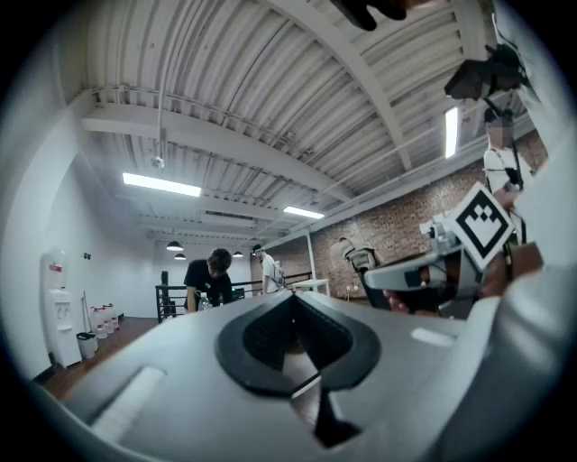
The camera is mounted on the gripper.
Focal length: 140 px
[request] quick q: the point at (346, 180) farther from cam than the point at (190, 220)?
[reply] no
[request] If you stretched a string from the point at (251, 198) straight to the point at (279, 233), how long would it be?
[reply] around 279 centimetres
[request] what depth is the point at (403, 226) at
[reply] around 265 centimetres
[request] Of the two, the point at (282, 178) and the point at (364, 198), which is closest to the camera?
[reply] the point at (282, 178)
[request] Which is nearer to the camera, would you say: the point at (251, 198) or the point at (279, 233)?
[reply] the point at (251, 198)
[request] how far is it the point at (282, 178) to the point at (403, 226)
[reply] around 300 centimetres
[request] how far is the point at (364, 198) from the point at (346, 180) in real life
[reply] around 76 centimetres
